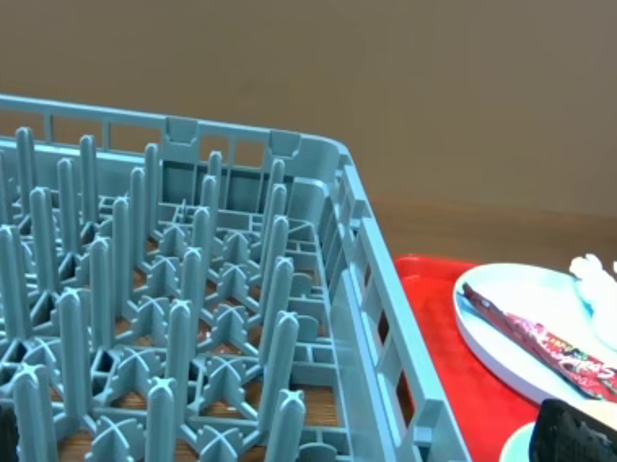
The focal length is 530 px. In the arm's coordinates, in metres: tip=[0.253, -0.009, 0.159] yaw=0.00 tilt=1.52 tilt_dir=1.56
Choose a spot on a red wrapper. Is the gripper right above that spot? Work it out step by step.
Red wrapper: pixel (596, 379)
Spot straight below the gripper: below the picture
Error right in the picture ≈ 0.255 m
Error up in the picture ≈ 0.212 m
Picture right, in the arm's axes = (cos(yaw), sin(yaw)) = (cos(0.00), sin(0.00)) = (1.000, 0.000)
Picture up, in the arm's axes = (-sin(yaw), cos(yaw)) = (0.000, 1.000)
Move = error right × picture right + error up × picture up = 0.255 × (1.000, 0.000) + 0.212 × (0.000, 1.000) = (0.255, 0.212) m
Target = tip + move = (0.253, -0.009) + (0.255, 0.212) = (0.508, 0.203) m
Distance to move = √(0.255² + 0.212²) = 0.332 m
Lined up (within 0.02 m)? 0.332 ≥ 0.02, so no
